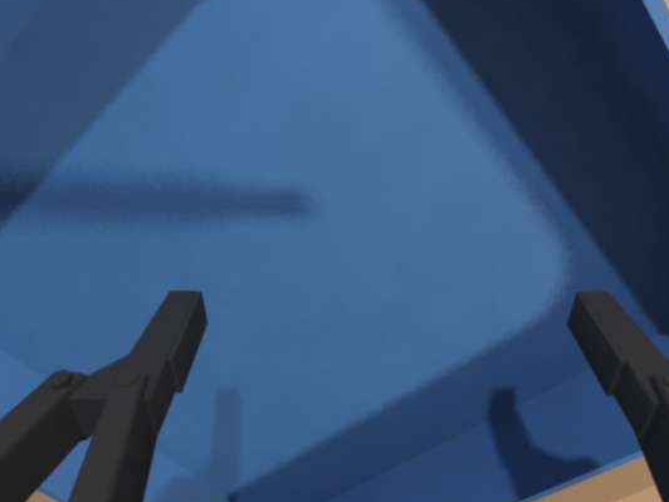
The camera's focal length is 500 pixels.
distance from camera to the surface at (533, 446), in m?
0.225
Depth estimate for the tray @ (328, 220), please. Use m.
0.200
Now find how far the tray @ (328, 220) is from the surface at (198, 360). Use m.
0.101
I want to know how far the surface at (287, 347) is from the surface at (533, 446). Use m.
0.122
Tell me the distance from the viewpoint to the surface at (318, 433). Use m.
0.265
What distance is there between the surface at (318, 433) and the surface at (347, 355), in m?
0.058
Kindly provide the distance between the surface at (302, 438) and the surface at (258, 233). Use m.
0.126
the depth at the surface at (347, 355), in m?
0.236
